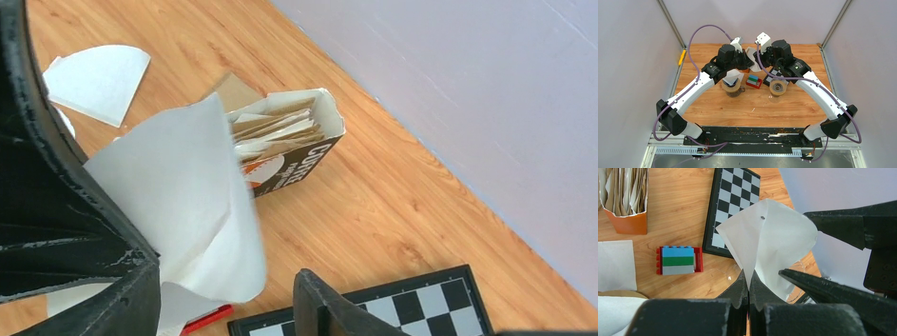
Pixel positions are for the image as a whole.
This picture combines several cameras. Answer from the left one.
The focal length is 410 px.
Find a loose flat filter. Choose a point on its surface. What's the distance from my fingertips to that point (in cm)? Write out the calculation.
Where the fingertips would meet: pixel (226, 272), depth ≈ 14.9 cm
Loose flat filter: pixel (98, 79), depth ≈ 52.3 cm
Ahead = object depth − fingertip depth = 52.3 − 14.9 = 37.4 cm
Right of the fingertips ≈ -17.9 cm
Down from the fingertips ≈ -20.2 cm
Straight-line distance = √(ahead² + right² + down²) = √(37.4² + (-17.9)² + (-20.2)²) = 46.1 cm
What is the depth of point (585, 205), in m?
0.502
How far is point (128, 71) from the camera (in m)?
0.536
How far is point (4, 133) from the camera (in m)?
0.107
